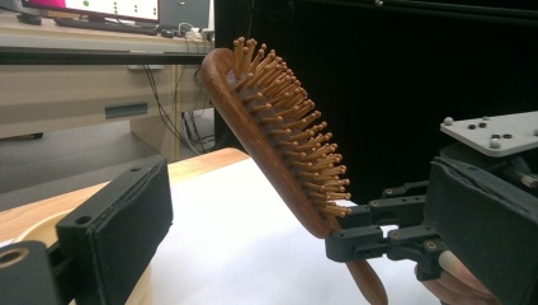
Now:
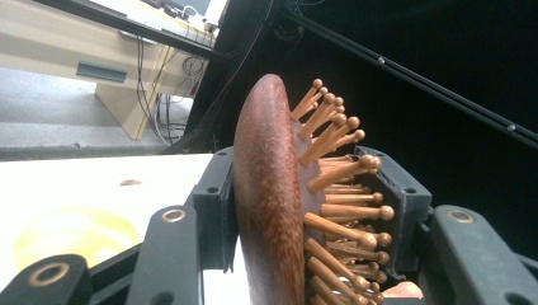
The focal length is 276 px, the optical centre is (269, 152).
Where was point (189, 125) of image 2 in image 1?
[216, 133]
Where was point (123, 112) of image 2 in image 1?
[157, 140]
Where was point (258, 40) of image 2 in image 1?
[252, 29]
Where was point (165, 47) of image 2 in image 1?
[173, 68]
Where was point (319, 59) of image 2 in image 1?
[317, 26]
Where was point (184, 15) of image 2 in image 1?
[181, 33]
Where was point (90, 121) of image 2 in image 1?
[133, 156]
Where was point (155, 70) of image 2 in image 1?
[171, 92]
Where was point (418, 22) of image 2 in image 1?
out of view
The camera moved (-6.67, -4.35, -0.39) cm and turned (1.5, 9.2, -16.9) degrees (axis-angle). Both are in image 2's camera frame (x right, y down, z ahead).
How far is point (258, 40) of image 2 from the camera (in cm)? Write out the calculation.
Same point in image 1: (252, 29)
Lens distortion: small
Corrected for the turn = (252, 29) rotated by (-1.5, -9.2, 16.9) degrees = (244, 30)
Disparity in x = 244 - 258 = -14 px
Pixels from centre = 244 - 269 = -25 px
Depth = (focal length · move right - pixels from centre · move ahead) / disparity = (276 · (-6.67) - (-25) · (-0.39)) / (-14) = (-1840.92 - 9.75) / (-14) = -1850.67 / (-14) = 132.2 cm
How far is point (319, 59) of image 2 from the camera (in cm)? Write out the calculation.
Same point in image 1: (317, 26)
Lens distortion: small
Corrected for the turn = (317, 26) rotated by (-1.5, -9.2, 16.9) degrees = (305, 50)
Disparity in x = 305 - 319 = -14 px
Pixels from centre = 305 - 269 = 36 px
Depth = (focal length · move right - pixels from centre · move ahead) / disparity = (276 · (-6.67) - 36 · (-0.39)) / (-14) = (-1840.92 - (-14.04)) / (-14) = -1826.88 / (-14) = 130.5 cm
